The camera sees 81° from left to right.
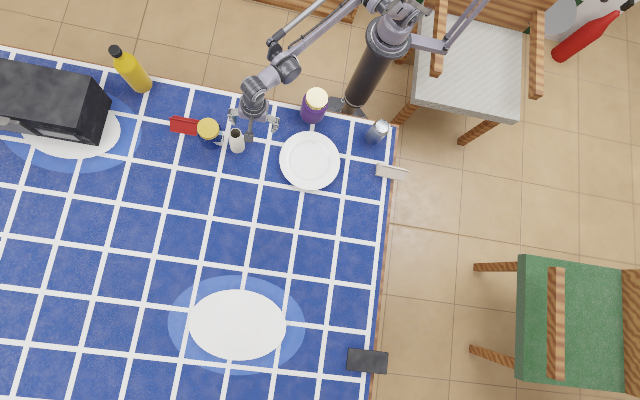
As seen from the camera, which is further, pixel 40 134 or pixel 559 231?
pixel 559 231

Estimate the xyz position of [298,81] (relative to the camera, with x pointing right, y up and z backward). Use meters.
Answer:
(-0.127, 0.702, -2.230)

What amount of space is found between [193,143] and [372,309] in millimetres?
844

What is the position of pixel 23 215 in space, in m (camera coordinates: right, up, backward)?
(-0.928, -0.048, -1.177)

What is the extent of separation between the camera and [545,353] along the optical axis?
1.655 m

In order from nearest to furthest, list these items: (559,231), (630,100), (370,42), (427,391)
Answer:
(370,42), (427,391), (559,231), (630,100)

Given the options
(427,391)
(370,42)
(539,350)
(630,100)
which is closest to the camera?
(370,42)

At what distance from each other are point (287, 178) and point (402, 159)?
111.8 cm

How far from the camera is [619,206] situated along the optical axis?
7.969ft

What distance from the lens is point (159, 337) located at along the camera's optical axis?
46.24 inches

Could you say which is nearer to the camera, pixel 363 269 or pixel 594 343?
pixel 363 269

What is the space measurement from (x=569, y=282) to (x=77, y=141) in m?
2.086

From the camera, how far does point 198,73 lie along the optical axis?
7.020ft

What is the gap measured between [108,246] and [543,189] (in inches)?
94.07

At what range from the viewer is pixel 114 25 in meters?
2.113

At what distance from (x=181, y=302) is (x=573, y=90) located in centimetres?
275.4

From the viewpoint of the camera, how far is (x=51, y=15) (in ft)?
6.779

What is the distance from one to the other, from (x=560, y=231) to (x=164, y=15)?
106.31 inches

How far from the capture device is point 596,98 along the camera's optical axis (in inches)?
100.86

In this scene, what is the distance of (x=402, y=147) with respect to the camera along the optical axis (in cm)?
225.9

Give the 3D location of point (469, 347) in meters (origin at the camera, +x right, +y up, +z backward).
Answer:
(0.830, -0.819, -2.090)

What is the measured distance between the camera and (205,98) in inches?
52.86

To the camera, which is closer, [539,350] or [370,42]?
[370,42]
